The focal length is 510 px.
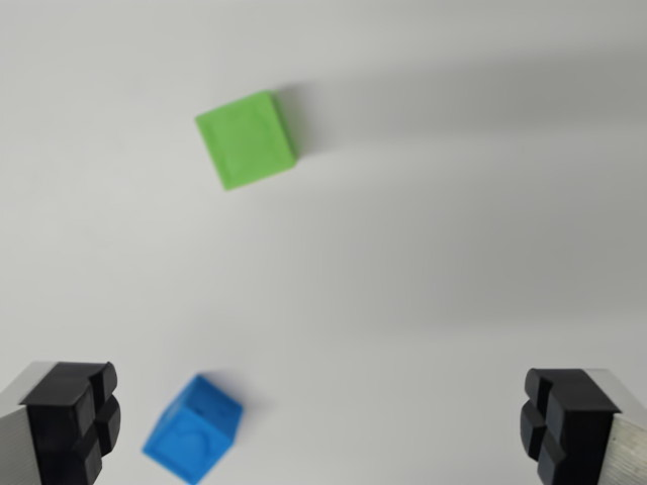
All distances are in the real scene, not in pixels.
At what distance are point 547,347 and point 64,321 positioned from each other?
1.368 feet

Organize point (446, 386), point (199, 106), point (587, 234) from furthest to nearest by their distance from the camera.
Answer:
point (446, 386) → point (587, 234) → point (199, 106)

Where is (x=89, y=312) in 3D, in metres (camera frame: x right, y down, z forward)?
(-0.205, 0.058, 0.438)

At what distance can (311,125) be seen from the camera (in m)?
0.403

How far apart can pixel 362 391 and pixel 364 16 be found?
1.019 feet

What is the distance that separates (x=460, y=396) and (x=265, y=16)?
35.6 centimetres

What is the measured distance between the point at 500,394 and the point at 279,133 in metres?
0.300

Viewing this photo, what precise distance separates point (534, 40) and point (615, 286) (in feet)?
0.701

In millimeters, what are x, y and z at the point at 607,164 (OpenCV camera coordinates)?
(221, -64, 412)

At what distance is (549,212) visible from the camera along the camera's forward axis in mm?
421

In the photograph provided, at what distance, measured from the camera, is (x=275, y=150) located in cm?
36.0

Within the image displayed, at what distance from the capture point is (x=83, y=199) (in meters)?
0.416

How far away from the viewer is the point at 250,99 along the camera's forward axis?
13.81 inches

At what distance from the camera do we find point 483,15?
386 mm

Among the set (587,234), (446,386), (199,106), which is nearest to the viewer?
(199,106)

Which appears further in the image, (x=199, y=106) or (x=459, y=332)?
(x=459, y=332)

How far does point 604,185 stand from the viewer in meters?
0.416

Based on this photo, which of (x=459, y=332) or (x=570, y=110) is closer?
(x=570, y=110)

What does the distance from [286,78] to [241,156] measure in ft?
0.262

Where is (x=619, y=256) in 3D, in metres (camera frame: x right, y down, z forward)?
(0.241, 0.010, 0.430)

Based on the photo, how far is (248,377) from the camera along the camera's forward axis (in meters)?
0.453

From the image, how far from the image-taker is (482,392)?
45.8 cm

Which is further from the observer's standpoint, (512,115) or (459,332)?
(459,332)
